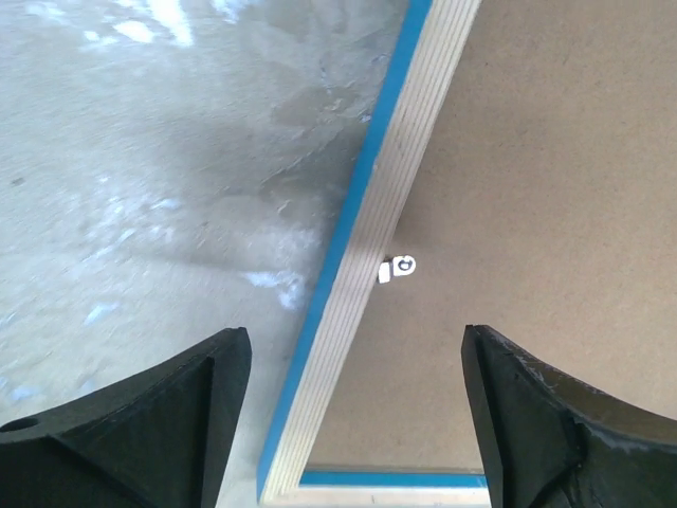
What is the distance between the camera and pixel (555,76)? Measure in metres. Digits only.
0.158
Compute the depth of pixel (232,315) in camera coordinates. Measure in metres. Digits only.
0.185
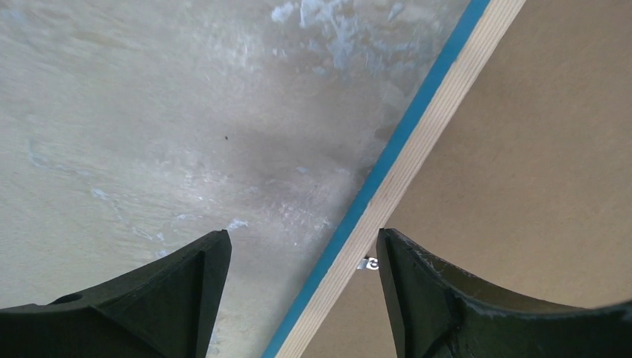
What is the distance between the camera and pixel (414,100)? Measure in metres. Digits only.
0.171
Compute the depth of pixel (241,230) in camera coordinates. Measure in metres. Digits only.
0.191
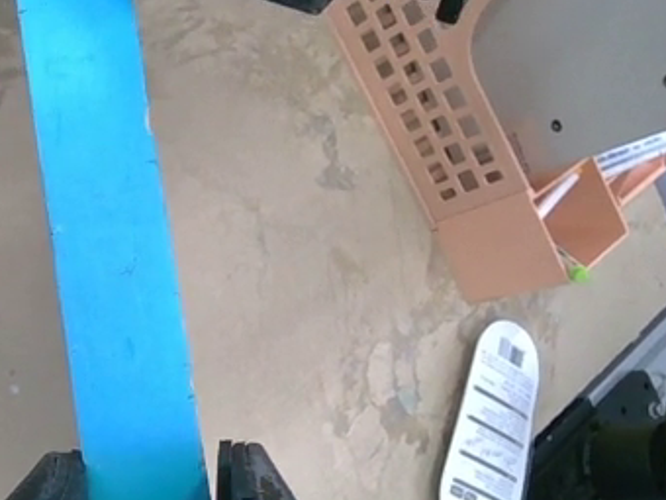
What is the distance between the camera and pixel (63,130)? Measure in metres. Digits only.
0.132
Compute the depth of pixel (588,4) in camera coordinates. Measure in metres. Digits only.
0.507
